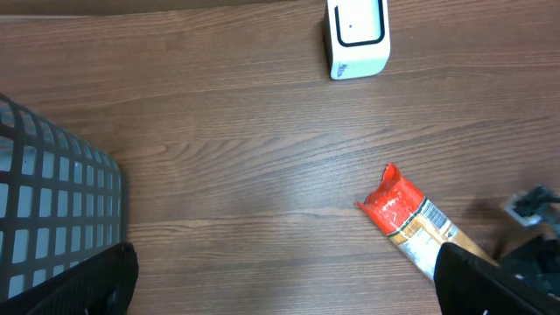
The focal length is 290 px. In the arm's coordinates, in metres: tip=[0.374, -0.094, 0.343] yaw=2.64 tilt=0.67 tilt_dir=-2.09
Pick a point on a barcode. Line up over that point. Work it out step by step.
Barcode: pixel (430, 213)
Spot straight below the gripper: (278, 229)
Error right in the image ≈ 0.221 m
Error up in the image ≈ 0.025 m
Image right, in the arm's axes = (cos(yaw), sin(yaw)) = (cos(2.64), sin(2.64)) = (-0.877, 0.481)
Image up, in the arm's axes = (-sin(yaw), cos(yaw)) = (-0.481, -0.877)
Move = error right × image right + error up × image up = 0.221 × (-0.877, 0.481) + 0.025 × (-0.481, -0.877) = (-0.206, 0.084) m
Goal = tip + move = (0.374, -0.094) + (-0.206, 0.084) = (0.168, -0.010) m
Length of the move = √((-0.206)² + 0.084²) = 0.222 m
Lined up already (within 0.02 m)? 0.222 ≥ 0.02, so no
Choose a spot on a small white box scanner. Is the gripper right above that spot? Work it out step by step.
Small white box scanner: pixel (356, 17)
Spot straight below the gripper: (278, 229)
Error right in the image ≈ 0.114 m
Error up in the image ≈ 0.312 m
Image right, in the arm's axes = (cos(yaw), sin(yaw)) = (cos(2.64), sin(2.64)) = (-0.877, 0.481)
Image up, in the arm's axes = (-sin(yaw), cos(yaw)) = (-0.481, -0.877)
Move = error right × image right + error up × image up = 0.114 × (-0.877, 0.481) + 0.312 × (-0.481, -0.877) = (-0.250, -0.219) m
Goal = tip + move = (0.374, -0.094) + (-0.250, -0.219) = (0.124, -0.313) m
Length of the move = √((-0.250)² + (-0.219)²) = 0.332 m
Lined up (within 0.02 m)? 0.332 ≥ 0.02, so no
